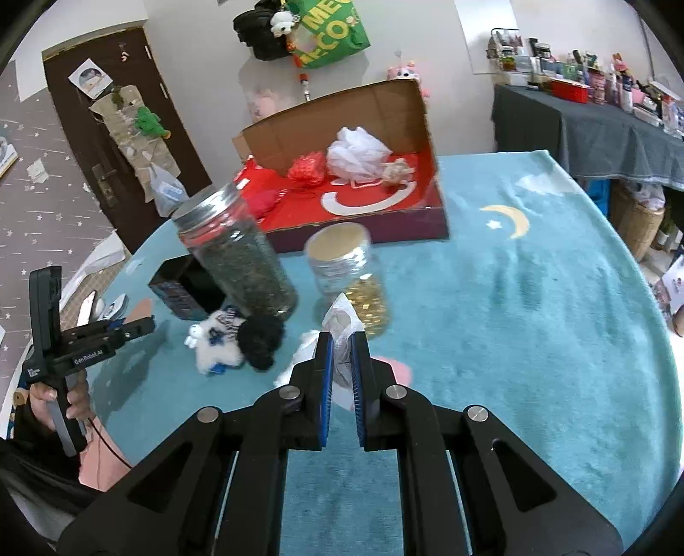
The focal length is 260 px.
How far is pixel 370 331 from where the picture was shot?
0.187m

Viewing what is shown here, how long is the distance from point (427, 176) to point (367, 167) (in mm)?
96

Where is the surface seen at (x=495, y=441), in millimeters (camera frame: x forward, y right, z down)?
(52, 42, 46)

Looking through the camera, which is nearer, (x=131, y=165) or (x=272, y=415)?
(x=272, y=415)

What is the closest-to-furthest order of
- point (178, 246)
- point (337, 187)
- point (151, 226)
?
1. point (337, 187)
2. point (178, 246)
3. point (151, 226)

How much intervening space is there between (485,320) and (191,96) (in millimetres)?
1886

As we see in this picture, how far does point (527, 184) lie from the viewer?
269mm

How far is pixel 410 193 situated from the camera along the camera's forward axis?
32.2 centimetres

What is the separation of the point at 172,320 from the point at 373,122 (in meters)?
0.437

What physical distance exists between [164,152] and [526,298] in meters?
1.782

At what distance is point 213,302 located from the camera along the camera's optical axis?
0.266 metres

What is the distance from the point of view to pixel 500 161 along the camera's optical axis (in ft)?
1.096

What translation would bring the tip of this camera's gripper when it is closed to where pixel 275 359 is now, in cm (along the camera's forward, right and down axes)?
(7.2, -5.3, 3.4)

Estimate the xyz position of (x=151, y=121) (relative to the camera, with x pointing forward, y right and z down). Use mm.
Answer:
(1043, -1091, -875)

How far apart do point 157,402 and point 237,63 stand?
1584mm

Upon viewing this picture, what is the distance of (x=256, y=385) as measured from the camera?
0.188 m

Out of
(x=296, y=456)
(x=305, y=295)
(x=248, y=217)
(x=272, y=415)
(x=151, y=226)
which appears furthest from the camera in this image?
(x=151, y=226)

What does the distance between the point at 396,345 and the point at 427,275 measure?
72 mm

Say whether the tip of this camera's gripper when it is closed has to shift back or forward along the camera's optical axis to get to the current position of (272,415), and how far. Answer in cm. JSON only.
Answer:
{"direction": "back", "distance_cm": 6.3}

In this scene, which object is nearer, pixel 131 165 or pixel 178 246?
pixel 178 246

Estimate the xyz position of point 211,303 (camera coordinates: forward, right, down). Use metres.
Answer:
(0.263, -0.140, 0.033)

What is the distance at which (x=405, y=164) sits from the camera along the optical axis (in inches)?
12.19

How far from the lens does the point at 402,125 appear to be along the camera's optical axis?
0.389 m

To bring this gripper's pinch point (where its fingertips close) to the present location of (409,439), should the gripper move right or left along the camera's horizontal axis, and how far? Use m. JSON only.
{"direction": "right", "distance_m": 0.017}

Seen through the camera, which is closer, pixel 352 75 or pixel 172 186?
pixel 352 75

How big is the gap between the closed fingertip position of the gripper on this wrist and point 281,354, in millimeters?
94

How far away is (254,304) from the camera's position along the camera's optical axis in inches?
8.23
